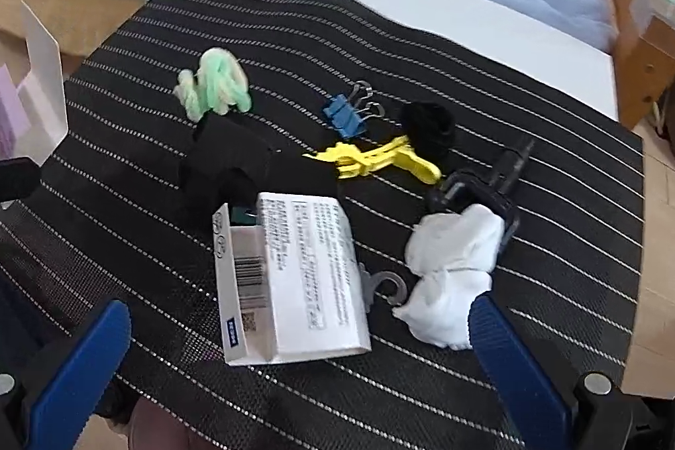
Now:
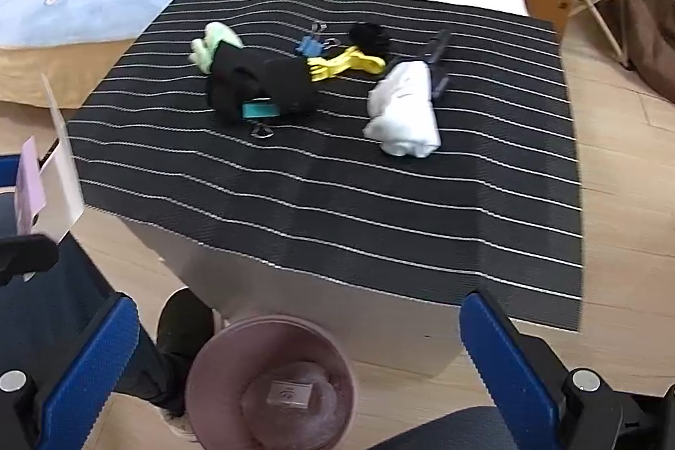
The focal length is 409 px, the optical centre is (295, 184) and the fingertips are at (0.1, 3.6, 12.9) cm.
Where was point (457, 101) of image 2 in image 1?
[521, 252]
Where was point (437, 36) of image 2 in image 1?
[516, 143]
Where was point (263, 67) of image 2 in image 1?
[265, 167]
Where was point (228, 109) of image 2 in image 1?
[205, 201]
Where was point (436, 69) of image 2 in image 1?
[508, 207]
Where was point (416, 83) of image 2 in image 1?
[482, 254]
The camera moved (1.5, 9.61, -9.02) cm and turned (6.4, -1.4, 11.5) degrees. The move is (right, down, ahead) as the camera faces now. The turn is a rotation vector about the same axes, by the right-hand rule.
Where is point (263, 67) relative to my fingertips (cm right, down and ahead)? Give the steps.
In image 1: (265, 167)
Lens distortion: small
With the camera's turn undone = (265, 167) rotated by (-6.4, 1.4, -11.5) degrees = (277, 218)
Parallax in y = 218 - 67 = 151 px
Pixels from centre = 218 - 184 = 34 px
Depth = (focal length * move down - pixels from centre * move ahead) / parallax = (409 * 9.61 - 34 * (-9.02)) / 151 = (3930.49 - (-306.68)) / 151 = 4237.17 / 151 = 28.1 cm
Right of the camera: about -2.3 cm
Down from the camera: about -8.3 cm
From the fingertips = (right, down, depth) - fingertips = (-2.3, -8.3, 28.1) - (0.1, 3.6, 12.9) = (-2.4, -11.9, 15.2) cm
Would the fingertips close on that exact spot? no
